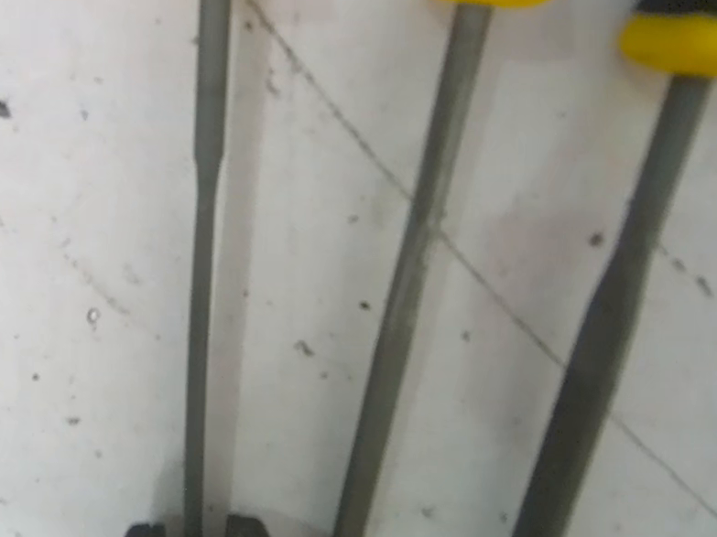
Query: Is the screwdriver at pixel <205, 143> less than 4 centimeters away from where the picture was taken?
Result: No
Query: Distance of the surface at <463, 150> from the lens? (in cm)
Result: Roughly 8.8 centimeters
Query: Camera distance of the surface at <716, 96>? (in cm)
Result: Roughly 9.1 centimeters
Query: Give an estimate of the distance between the surface at <463, 150> and the screwdriver at pixel <205, 143>. (in cm)
Result: Roughly 3.4 centimeters
